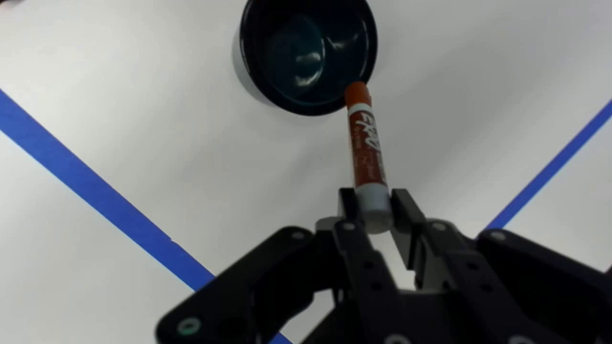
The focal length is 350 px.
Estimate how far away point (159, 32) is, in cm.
29.7
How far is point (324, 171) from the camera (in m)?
0.372
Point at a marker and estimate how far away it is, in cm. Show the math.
Position in the image: (368, 168)
Edges: (353, 160), (381, 155)
Span in pixels = √((381 - 353)² + (160 - 155)²) = 28 px
True span ≈ 1.4 cm
Depth = focal length × true span / span in pixels = 350 × 1.4 / 28 = 17.5 cm
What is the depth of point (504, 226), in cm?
47.7
